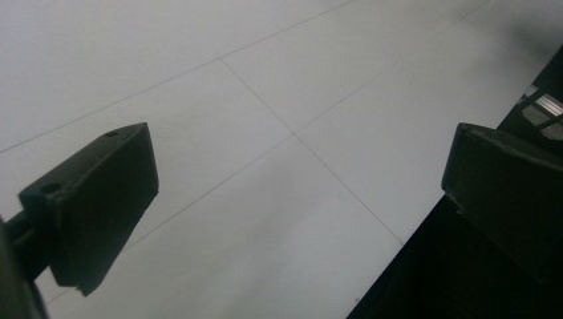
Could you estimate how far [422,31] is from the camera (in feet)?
1.067

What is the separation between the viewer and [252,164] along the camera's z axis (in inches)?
7.80

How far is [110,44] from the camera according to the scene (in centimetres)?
22.4

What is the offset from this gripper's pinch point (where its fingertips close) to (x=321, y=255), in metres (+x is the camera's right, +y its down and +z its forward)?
(0.020, 0.064, 0.069)

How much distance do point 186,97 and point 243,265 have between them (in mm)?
127

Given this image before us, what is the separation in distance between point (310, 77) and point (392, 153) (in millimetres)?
95

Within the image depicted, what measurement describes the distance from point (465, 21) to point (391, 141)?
0.791 ft

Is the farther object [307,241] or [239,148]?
[239,148]

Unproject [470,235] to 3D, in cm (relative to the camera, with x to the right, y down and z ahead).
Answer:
(13.6, 5.5, 20.6)

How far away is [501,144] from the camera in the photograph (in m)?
0.067

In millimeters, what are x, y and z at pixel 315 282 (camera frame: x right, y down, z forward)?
(20, 72, 168)

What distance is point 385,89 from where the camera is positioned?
0.264m

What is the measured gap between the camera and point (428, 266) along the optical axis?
0.620 ft

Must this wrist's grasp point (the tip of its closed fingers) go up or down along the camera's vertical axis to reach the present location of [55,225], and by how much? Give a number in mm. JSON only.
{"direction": "down", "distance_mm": 17}

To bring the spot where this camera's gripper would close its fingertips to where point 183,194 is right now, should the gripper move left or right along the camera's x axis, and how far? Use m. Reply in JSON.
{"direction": "left", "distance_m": 0.065}

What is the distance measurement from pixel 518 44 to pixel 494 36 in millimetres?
32

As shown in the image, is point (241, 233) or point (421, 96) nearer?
point (241, 233)

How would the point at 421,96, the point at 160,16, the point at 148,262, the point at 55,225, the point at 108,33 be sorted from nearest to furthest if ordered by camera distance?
the point at 55,225
the point at 148,262
the point at 108,33
the point at 160,16
the point at 421,96

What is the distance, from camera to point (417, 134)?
244mm

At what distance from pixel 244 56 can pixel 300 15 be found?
0.292ft

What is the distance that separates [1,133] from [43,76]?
0.049m

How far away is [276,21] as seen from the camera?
10.99 inches

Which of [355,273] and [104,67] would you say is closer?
[355,273]

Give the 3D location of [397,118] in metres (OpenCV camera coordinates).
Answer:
(0.100, -0.035, 0.249)

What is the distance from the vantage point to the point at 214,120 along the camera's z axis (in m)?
0.210

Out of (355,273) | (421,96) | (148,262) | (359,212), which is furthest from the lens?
(421,96)

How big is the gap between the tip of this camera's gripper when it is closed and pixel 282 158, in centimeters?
9.8
